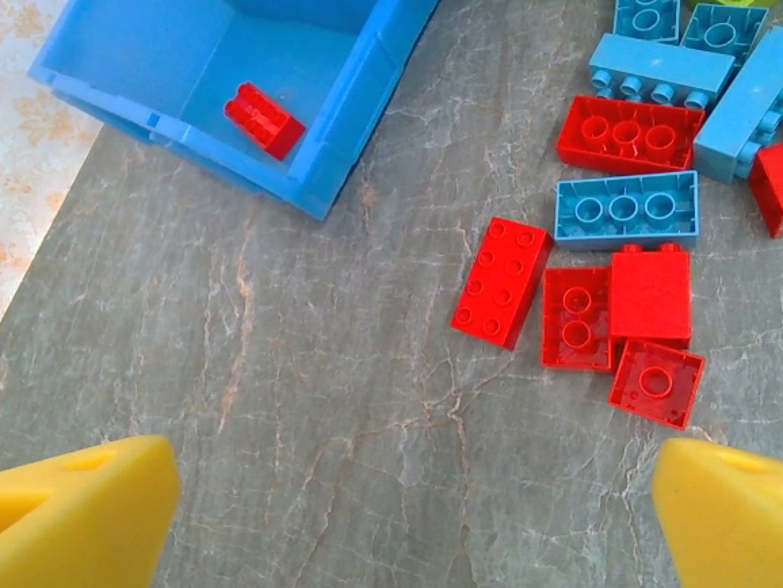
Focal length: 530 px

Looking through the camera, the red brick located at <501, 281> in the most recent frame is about 0.274 meters away.
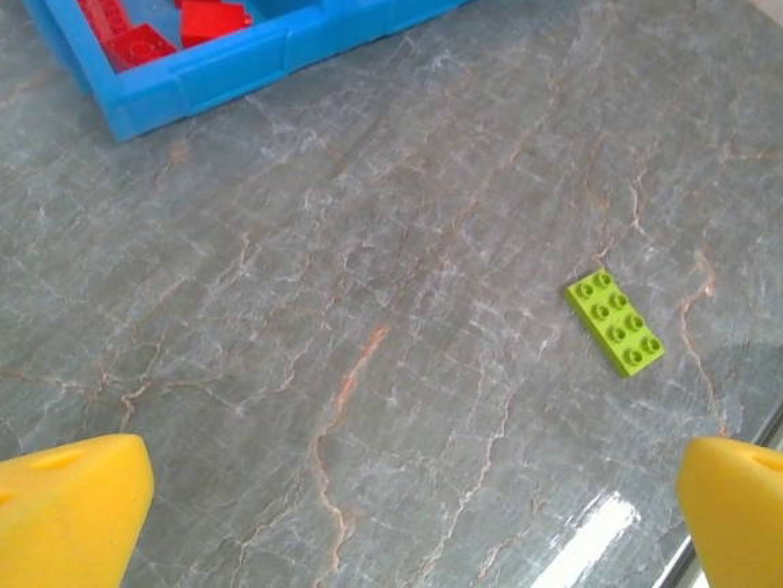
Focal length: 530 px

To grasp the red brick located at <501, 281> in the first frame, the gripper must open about 0.034 meters.
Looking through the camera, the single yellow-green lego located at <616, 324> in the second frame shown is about 0.325 meters away.
